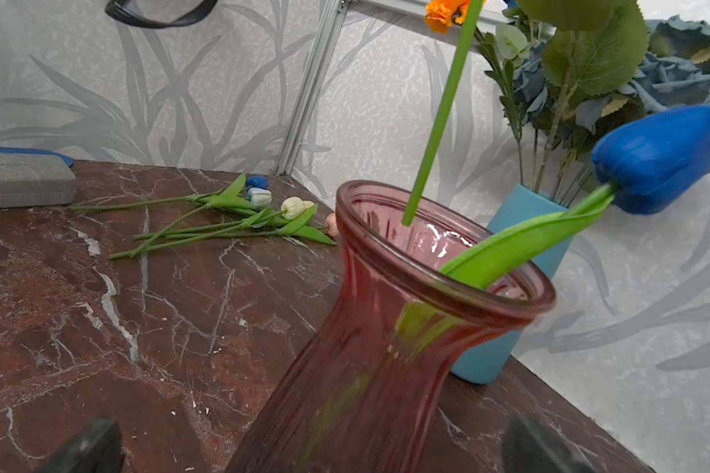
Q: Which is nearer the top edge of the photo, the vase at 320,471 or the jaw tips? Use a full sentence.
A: The jaw tips are nearer the top of the photo than the vase at 320,471.
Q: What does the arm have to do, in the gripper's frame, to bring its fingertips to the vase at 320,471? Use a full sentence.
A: The TCP reaches the vase at 320,471 after a tool-frame translation of 0.7 cm to the right, 9.6 cm down and 5.0 cm forward.
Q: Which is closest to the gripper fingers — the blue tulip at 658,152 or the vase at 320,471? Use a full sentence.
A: Among the blue tulip at 658,152 and the vase at 320,471, the end effector's fingertips are closer to the vase.
